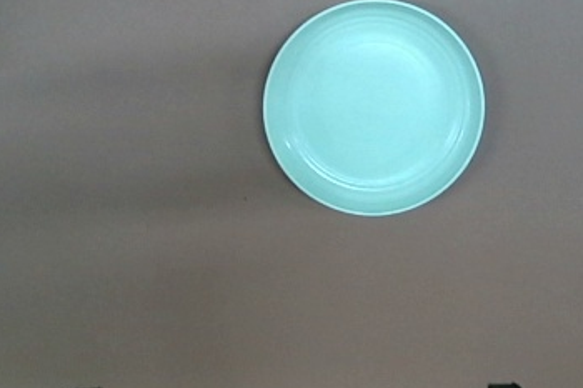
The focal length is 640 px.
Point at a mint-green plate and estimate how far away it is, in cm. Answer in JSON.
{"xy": [375, 90], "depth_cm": 58.8}
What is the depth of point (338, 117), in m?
0.595
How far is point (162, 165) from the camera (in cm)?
61.9
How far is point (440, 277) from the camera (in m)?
0.647
